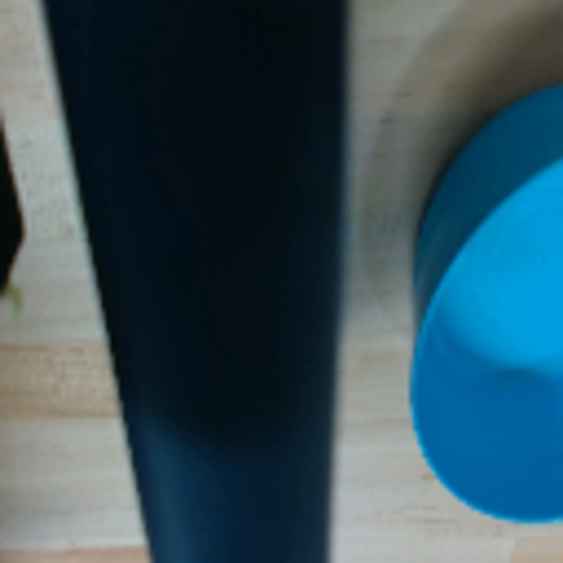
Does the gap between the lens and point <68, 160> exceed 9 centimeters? yes
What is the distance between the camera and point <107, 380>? 23.7 centimeters
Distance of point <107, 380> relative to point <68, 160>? 7.9 centimeters
